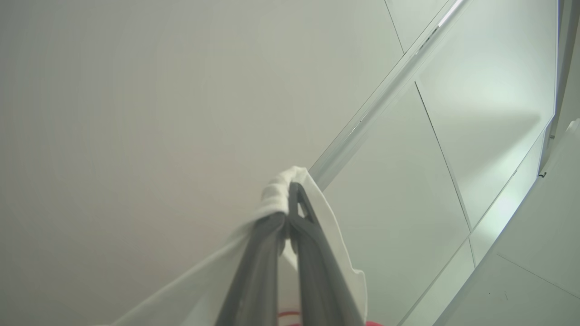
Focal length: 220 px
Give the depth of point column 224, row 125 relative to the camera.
About 35.1 cm
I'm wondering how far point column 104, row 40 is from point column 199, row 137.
About 15.4 cm
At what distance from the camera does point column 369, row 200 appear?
About 63.1 cm
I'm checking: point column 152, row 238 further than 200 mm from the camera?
Yep
